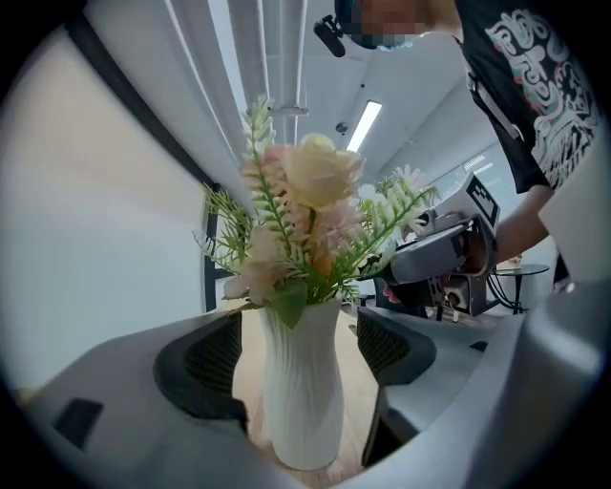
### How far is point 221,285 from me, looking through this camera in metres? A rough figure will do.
1.5 metres.

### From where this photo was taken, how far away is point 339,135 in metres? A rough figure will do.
Close to 2.5 metres.

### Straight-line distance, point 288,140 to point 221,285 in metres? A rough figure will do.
The distance is about 1.6 metres.

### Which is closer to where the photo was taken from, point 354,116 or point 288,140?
It looks like point 288,140 is nearer.

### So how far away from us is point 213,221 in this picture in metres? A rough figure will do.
Close to 1.3 metres.

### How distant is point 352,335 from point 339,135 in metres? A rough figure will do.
I'd say 3.2 metres.

